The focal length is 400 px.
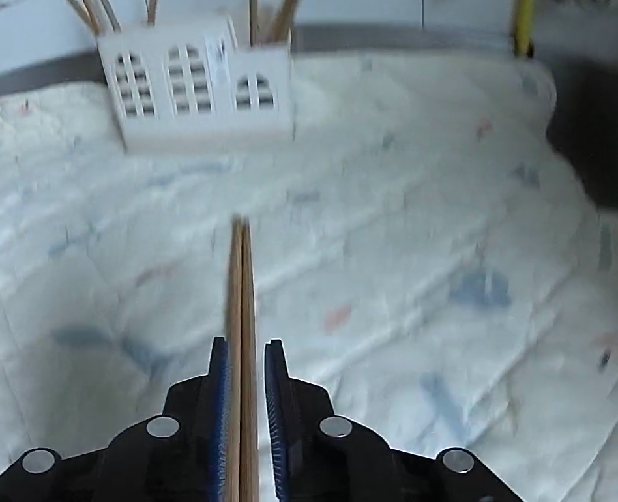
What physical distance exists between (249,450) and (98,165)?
36.1 centimetres

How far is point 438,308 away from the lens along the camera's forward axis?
234mm

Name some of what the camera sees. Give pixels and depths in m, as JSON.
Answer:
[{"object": "holder", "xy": [200, 94], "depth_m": 0.360}]

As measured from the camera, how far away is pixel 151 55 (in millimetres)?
332

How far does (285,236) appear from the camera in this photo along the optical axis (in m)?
0.292

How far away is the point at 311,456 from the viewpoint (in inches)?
2.92

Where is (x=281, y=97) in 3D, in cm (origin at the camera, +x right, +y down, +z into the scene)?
(-2.3, -14.9, 37.2)

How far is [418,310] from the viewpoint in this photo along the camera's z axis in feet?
0.771

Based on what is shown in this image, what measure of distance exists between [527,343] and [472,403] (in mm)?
56

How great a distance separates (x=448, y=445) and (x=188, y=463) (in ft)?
0.478

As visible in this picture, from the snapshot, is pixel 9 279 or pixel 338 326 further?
pixel 9 279

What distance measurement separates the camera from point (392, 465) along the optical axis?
0.222ft

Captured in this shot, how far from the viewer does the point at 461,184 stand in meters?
0.344

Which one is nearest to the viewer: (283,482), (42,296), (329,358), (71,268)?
(283,482)

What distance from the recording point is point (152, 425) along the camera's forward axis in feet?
0.239

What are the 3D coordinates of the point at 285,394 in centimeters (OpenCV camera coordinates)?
(-0.5, 3.4, 9.3)

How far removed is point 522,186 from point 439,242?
136mm

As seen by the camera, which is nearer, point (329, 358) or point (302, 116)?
point (329, 358)
